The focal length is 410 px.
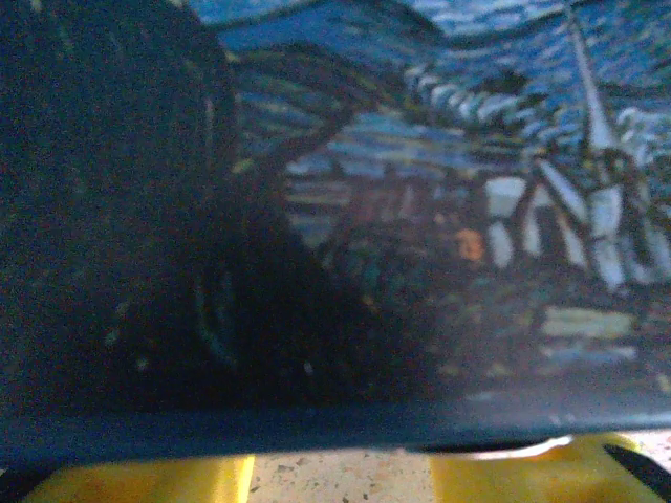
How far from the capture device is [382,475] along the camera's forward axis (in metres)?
0.095

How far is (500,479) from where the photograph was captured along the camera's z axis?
5.5cm

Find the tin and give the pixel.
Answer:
[420, 210]

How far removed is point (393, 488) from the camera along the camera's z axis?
3.74 inches

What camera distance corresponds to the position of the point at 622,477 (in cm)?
5.5

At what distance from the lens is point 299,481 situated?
0.092 metres

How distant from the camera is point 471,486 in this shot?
0.199 feet

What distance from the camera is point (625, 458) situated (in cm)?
5.9

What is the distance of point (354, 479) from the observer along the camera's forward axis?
9.4 cm
